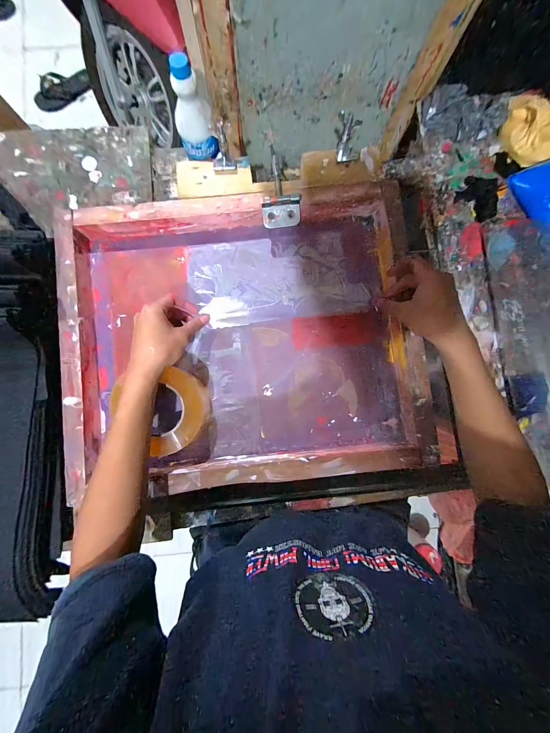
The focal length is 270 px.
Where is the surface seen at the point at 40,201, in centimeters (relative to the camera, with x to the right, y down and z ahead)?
(-39.5, -27.9, 45.1)

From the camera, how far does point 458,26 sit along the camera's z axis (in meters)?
0.401

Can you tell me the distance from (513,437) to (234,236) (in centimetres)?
49.7

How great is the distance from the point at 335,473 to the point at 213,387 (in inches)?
9.23

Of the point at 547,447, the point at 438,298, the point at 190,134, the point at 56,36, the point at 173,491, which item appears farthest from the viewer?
the point at 56,36

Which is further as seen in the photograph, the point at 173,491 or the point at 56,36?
the point at 56,36

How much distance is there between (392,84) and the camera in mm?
461

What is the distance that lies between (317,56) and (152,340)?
0.504 meters

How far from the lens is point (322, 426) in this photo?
1.451 feet

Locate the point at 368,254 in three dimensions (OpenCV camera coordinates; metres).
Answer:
(0.160, -0.192, 0.457)

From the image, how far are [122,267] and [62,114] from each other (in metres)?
1.209

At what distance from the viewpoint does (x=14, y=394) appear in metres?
0.379

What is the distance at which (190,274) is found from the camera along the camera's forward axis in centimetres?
45.6

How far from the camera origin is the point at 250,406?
1.456ft

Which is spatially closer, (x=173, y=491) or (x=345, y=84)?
(x=173, y=491)

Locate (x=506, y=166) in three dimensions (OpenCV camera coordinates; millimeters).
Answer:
(423, -364, 488)

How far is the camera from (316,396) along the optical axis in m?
0.446

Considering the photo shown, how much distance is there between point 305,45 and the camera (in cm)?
40.0

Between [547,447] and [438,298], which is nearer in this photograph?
[438,298]

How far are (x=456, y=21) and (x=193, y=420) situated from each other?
0.703 m

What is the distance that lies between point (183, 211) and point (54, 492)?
47.2cm

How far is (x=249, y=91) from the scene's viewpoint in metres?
0.452

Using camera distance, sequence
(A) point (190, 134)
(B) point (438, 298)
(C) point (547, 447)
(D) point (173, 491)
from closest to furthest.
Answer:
(B) point (438, 298) → (D) point (173, 491) → (C) point (547, 447) → (A) point (190, 134)
